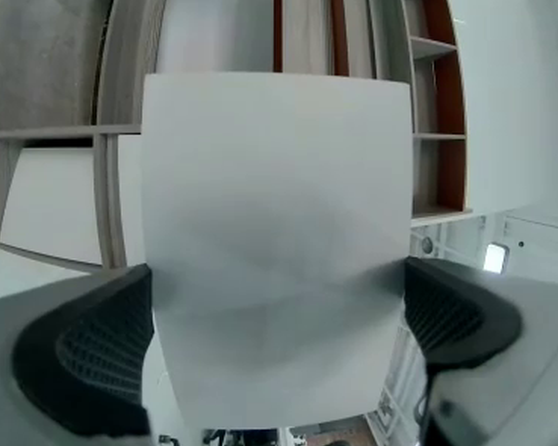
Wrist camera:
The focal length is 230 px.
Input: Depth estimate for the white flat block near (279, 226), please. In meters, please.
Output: Approximately 0.089 m
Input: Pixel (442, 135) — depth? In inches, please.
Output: Approximately 22.3 in
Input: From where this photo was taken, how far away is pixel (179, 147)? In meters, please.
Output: Approximately 0.076 m
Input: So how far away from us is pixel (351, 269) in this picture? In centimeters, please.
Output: Approximately 9.8 cm
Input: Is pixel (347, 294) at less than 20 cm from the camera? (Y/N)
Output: Y
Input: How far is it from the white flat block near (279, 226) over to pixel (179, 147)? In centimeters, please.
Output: Approximately 4.8 cm
